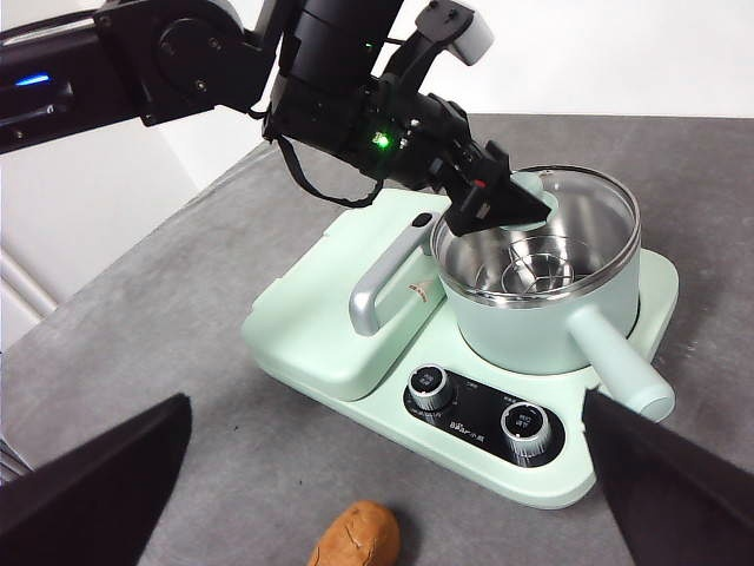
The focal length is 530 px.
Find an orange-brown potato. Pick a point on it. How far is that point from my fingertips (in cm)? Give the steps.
Where the fingertips would meet: pixel (390, 409), depth ≈ 12.3 cm
Orange-brown potato: pixel (356, 534), depth ≈ 38.6 cm
Ahead = object depth − fingertip depth = 38.6 − 12.3 = 26.3 cm
Right of the fingertips ≈ -2.3 cm
Down from the fingertips ≈ 15.4 cm
Straight-line distance = √(ahead² + right² + down²) = √(26.3² + (-2.3)² + 15.4²) = 30.6 cm
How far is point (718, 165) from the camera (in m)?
0.610
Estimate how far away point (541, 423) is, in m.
0.376
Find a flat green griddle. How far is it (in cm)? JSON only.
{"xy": [331, 307], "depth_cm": 51.0}
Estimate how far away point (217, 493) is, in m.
0.504
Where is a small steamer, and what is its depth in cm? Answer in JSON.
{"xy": [544, 316], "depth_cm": 37.2}
